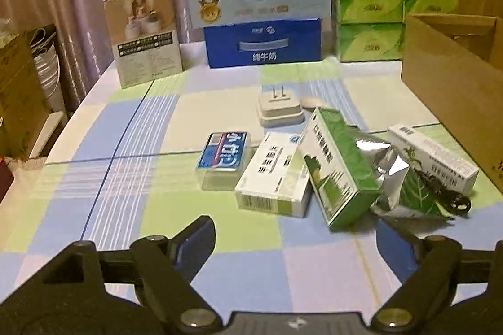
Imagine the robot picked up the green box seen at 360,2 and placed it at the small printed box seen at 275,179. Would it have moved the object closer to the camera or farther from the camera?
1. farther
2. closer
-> 2. closer
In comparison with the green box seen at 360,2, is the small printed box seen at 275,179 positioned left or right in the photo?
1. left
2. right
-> 1. left
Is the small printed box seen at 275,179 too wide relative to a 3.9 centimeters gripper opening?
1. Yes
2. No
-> 1. Yes
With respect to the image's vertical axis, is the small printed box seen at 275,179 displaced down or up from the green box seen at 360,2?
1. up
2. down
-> 2. down
